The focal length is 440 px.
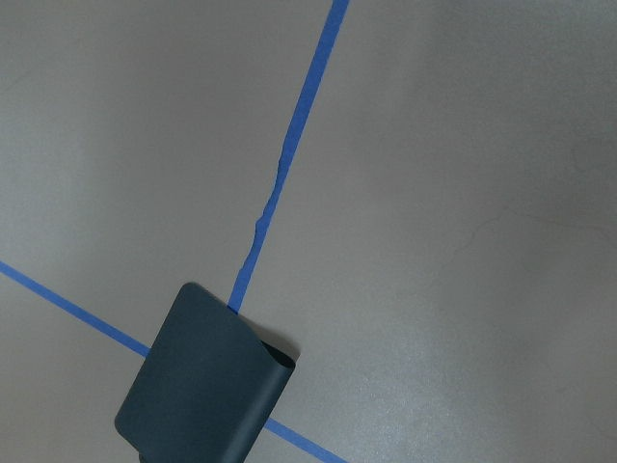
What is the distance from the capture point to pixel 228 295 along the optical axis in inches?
12.90

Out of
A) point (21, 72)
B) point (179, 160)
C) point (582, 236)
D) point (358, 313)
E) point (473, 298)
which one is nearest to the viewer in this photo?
point (582, 236)

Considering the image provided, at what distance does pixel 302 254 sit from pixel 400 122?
107 millimetres

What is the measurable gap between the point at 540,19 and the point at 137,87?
265 mm

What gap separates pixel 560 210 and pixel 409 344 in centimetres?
12.2

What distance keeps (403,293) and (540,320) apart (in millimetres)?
81

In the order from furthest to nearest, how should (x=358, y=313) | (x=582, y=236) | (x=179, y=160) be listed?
(x=179, y=160) → (x=358, y=313) → (x=582, y=236)

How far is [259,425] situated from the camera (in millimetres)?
321

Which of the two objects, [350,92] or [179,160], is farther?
[179,160]

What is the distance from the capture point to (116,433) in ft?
1.266

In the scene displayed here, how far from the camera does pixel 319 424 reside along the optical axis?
32.1 cm

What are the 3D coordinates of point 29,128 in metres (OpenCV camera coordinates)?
(-0.229, -0.083, 0.364)

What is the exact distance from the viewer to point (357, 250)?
0.956ft

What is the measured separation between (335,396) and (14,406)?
323 millimetres

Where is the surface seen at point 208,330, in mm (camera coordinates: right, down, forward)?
(-75, 75, 332)

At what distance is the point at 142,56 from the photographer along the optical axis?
1.048ft

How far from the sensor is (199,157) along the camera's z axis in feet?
1.042

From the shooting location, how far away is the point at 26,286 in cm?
39.3

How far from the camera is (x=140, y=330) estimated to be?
0.359 metres

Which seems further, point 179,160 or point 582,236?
point 179,160

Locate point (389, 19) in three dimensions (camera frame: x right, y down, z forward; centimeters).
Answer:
(4.8, -12.4, 26.2)

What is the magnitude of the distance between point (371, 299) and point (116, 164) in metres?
0.218
